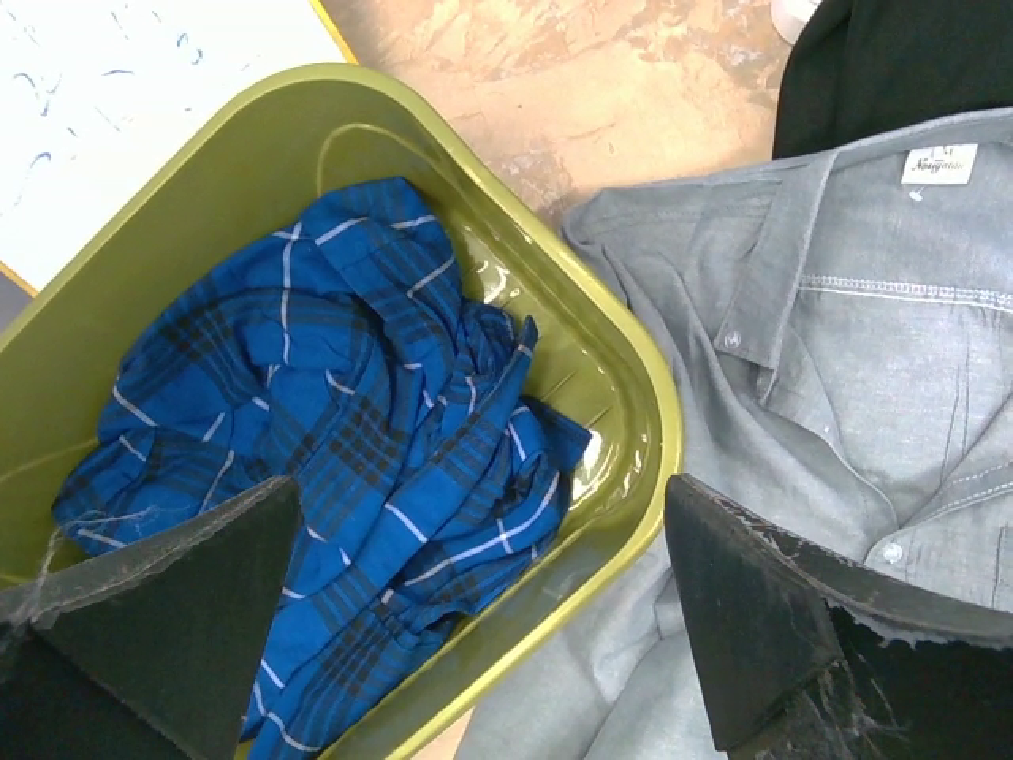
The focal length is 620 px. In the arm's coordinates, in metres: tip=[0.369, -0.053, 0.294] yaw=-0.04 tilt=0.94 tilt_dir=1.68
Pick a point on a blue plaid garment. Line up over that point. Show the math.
Blue plaid garment: pixel (317, 428)
Spot straight below the gripper: (571, 459)
Offset right in the picture ≈ -0.149 m
Offset up in the picture ≈ 0.019 m
Picture right, in the arm's axes = (cos(yaw), sin(yaw)) = (cos(-0.04), sin(-0.04)) = (0.999, -0.040)
Picture up, in the arm's axes = (-sin(yaw), cos(yaw)) = (0.040, 0.999)
Move = offset right * picture right + offset up * picture up = -0.149 * (0.999, -0.040) + 0.019 * (0.040, 0.999) = (-0.148, 0.025) m
Goal = tip + move = (0.369, -0.053) + (-0.148, 0.025) = (0.221, -0.028) m
Distance to move = sqrt((-0.148)^2 + 0.025^2) = 0.150 m
Lined up to begin with (within 0.02 m)? 0.150 >= 0.02, so no
